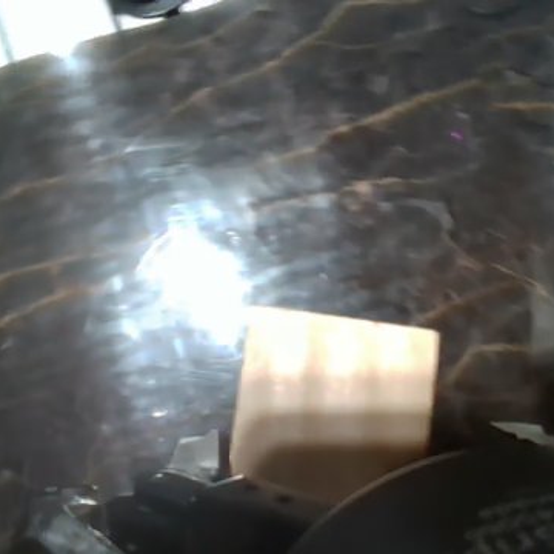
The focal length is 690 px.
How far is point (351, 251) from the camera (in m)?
0.275
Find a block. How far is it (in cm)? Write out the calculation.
Position in the image: (337, 371)
Opposite edges: (237, 395), (429, 421)
Span in the image = √((429 − 237)² + (421 − 395)²) = 194 px
Real span ≈ 5.8 cm
Depth = focal length × real span ÷ span in the image = 690 × 5.8 ÷ 194 = 20.6 cm
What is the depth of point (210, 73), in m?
0.284
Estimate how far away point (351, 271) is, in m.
0.274
